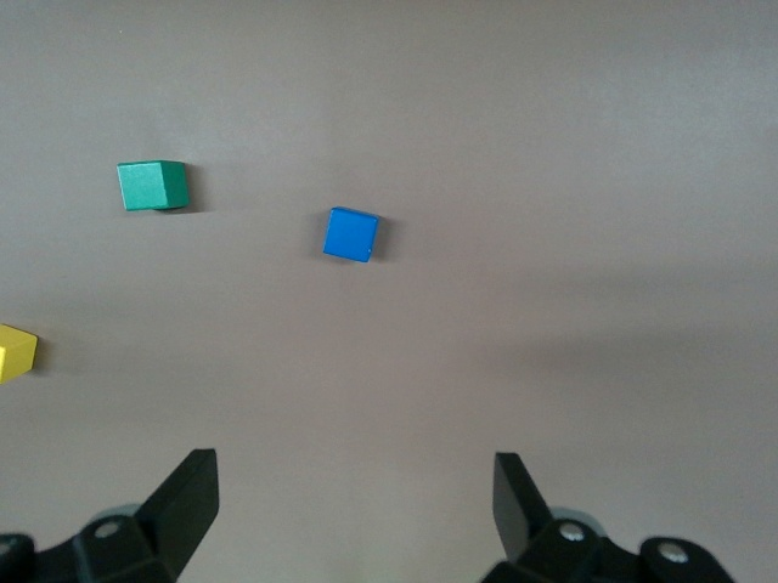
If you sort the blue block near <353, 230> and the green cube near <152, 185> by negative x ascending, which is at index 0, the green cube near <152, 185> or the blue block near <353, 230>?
the blue block

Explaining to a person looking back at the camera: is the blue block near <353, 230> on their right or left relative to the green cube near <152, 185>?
left

